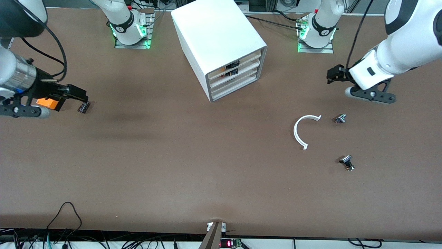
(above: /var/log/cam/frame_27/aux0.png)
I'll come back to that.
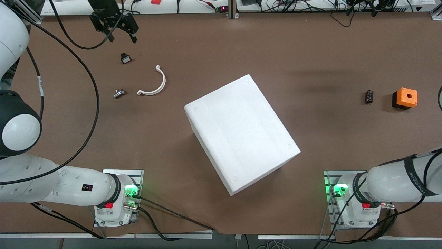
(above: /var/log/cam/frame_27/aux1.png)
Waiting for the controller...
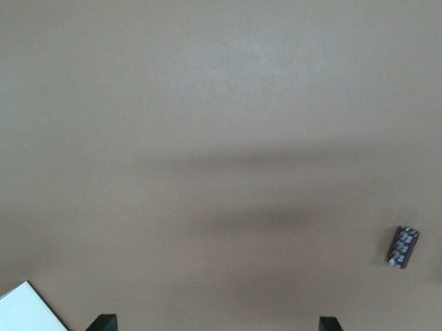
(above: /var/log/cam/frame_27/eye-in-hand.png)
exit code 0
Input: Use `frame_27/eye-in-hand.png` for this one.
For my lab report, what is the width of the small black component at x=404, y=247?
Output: 3.3 cm.
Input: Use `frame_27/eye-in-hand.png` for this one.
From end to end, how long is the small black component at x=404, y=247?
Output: 6.7 cm.
